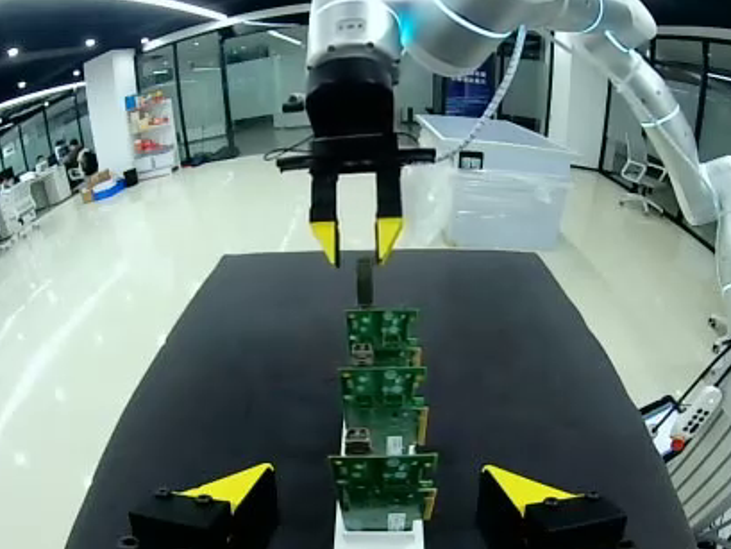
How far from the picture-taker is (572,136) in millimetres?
4538

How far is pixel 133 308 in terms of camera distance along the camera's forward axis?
2.123m

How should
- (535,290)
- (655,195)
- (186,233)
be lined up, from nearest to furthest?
(535,290) → (186,233) → (655,195)

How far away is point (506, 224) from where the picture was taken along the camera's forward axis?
241.0 cm

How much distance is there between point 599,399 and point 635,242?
3.271 meters

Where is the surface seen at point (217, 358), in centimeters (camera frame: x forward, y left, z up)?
(50.7, 21.7, -11.6)

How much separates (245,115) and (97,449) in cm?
513.1

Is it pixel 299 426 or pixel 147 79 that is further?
pixel 147 79

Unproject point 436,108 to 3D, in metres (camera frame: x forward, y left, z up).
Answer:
(4.740, -0.928, 2.302)

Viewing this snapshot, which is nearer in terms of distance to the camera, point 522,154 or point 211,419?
point 211,419

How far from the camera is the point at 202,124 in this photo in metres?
5.193

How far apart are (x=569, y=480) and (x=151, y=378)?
0.560m

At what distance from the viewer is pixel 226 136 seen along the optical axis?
522.6 centimetres

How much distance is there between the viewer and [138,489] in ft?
1.022

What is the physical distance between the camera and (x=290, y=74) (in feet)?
16.359

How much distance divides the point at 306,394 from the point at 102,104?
6.509m

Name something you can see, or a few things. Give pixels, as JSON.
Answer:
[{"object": "module", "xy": [367, 281]}]

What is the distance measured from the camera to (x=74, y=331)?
1945mm
